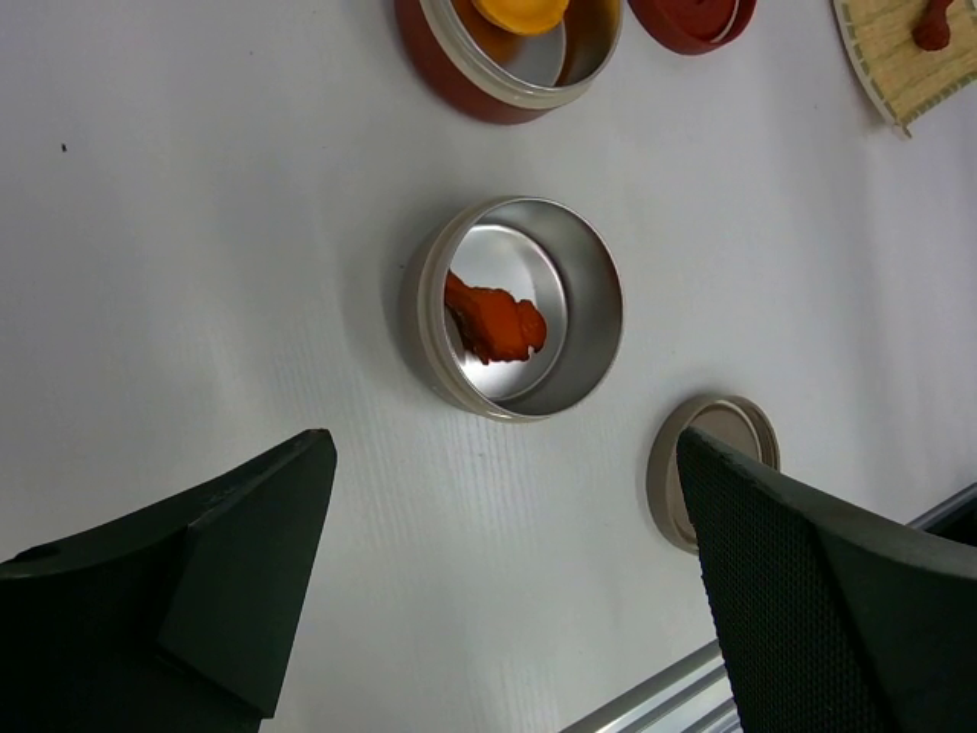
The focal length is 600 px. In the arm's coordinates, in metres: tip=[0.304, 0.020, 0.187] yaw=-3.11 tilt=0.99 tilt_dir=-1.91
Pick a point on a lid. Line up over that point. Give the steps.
Lid: pixel (687, 26)
Going straight down, the gripper lands at: (342, 413)
Offset right in the image ≈ 0.229 m
Offset up in the image ≈ 0.256 m
Image right, in the arm's axes = (cos(yaw), sin(yaw)) = (cos(-3.11), sin(-3.11)) = (-1.000, -0.032)
Image up, in the arm's axes = (-sin(yaw), cos(yaw)) = (0.032, -1.000)
Move = offset right * image right + offset up * image up = 0.229 * (-1.000, -0.032) + 0.256 * (0.032, -1.000) = (-0.221, -0.263) m
Goal = tip + move = (0.304, 0.020) + (-0.221, -0.263) = (0.083, -0.243) m
Length of the move = sqrt((-0.221)^2 + (-0.263)^2) = 0.344 m
Lined up before moving (within 0.02 m)? 0.344 >= 0.02, so no
